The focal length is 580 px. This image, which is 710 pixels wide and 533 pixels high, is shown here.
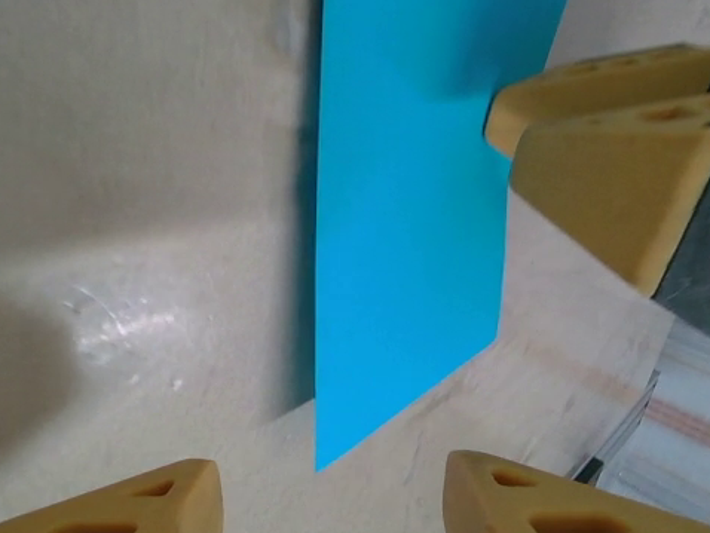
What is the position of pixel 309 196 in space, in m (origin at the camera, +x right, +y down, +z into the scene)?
(-0.010, -0.015, 0.122)

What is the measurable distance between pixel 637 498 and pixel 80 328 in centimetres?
86.5

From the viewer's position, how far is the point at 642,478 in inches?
30.53

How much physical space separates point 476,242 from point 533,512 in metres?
0.12

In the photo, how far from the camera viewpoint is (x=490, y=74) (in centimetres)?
15.9

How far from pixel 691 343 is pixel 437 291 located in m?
0.65

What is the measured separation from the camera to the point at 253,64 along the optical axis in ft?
0.32

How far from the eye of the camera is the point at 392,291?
15.9 cm

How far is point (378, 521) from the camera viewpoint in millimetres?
217

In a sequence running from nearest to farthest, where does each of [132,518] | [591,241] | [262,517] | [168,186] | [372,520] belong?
[132,518] < [168,186] < [591,241] < [262,517] < [372,520]

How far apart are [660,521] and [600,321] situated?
1.086ft

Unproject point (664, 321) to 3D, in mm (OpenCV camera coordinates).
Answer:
(309, 55, 594)

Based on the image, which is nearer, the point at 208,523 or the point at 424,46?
the point at 208,523

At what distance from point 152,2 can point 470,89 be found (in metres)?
0.09

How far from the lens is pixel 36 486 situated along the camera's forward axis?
9.5cm

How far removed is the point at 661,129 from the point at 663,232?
2.0 cm

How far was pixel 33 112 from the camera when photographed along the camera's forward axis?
0.07 metres

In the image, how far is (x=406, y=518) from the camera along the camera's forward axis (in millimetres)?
237

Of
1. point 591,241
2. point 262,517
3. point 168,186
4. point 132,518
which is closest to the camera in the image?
point 132,518

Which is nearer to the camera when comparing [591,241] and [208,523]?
[208,523]

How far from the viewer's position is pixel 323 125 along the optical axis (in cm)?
11.6

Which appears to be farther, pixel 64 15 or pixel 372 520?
pixel 372 520

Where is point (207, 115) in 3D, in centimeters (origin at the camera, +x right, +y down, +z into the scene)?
(-2.5, -2.5, 9.5)
